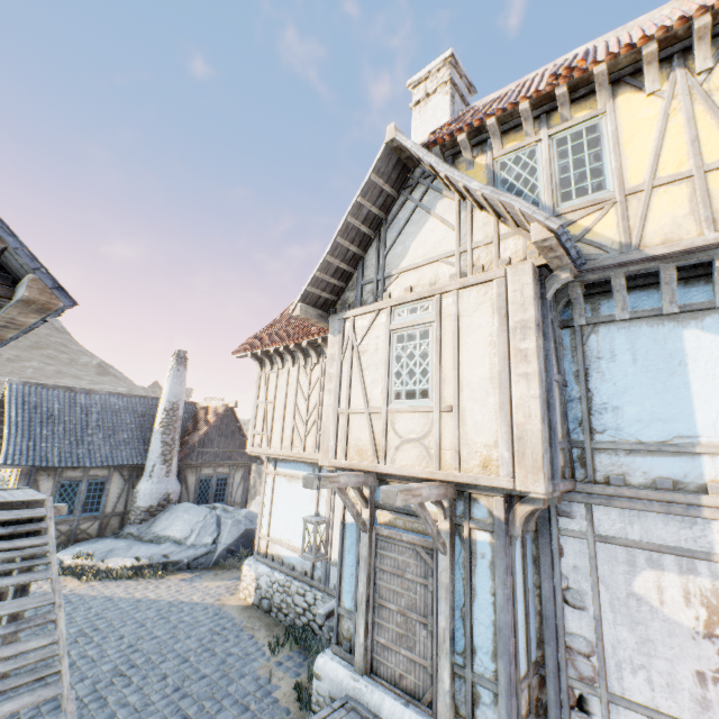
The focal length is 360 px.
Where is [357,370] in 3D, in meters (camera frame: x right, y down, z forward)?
(-0.03, 0.20, 6.75)

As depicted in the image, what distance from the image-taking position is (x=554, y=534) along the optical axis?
5059 mm

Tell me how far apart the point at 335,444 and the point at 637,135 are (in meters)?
6.59

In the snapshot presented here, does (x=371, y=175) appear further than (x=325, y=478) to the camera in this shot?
Yes

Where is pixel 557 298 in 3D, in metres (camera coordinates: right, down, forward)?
(2.95, -0.91, 5.36)

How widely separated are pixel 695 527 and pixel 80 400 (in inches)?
768

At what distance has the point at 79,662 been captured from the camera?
7.02m

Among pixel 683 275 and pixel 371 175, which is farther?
pixel 371 175

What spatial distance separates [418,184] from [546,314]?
146 inches

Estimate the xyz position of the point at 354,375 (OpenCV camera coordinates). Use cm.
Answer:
(-10, 31, 678)

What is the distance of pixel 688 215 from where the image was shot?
445 centimetres

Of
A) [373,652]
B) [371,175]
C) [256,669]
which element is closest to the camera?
[373,652]

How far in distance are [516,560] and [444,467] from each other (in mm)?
1455

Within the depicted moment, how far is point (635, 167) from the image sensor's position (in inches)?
193

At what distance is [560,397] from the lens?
16.6 ft

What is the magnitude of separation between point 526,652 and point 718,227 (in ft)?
19.0

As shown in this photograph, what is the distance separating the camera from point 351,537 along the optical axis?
6.32 m

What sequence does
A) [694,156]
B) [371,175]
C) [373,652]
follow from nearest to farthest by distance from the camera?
1. [694,156]
2. [373,652]
3. [371,175]

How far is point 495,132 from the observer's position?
609 centimetres

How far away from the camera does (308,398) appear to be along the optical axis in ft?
30.6

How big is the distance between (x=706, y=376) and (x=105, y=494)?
18.4m

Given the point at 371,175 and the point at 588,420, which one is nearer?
the point at 588,420

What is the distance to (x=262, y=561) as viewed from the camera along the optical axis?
10141 mm
